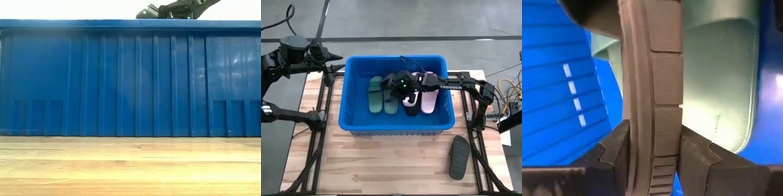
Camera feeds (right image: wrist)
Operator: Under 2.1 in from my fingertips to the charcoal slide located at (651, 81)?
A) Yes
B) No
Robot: A
